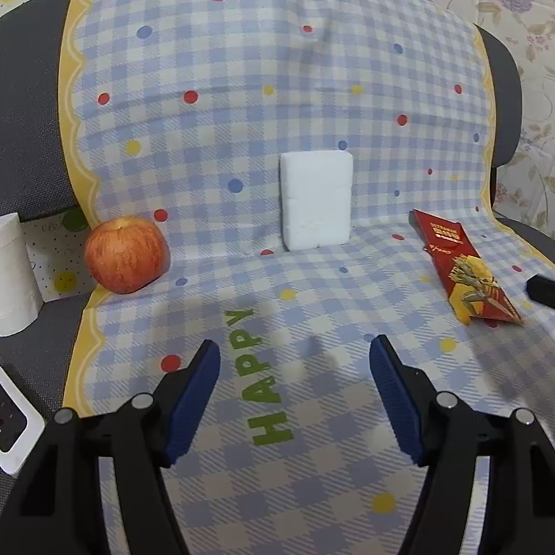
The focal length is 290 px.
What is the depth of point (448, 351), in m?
0.18
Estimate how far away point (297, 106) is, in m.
0.25
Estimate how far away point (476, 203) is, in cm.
39.6
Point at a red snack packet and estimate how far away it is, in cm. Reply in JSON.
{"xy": [475, 294], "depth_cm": 22.9}
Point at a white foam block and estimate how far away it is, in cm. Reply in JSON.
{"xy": [317, 180], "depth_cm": 26.7}
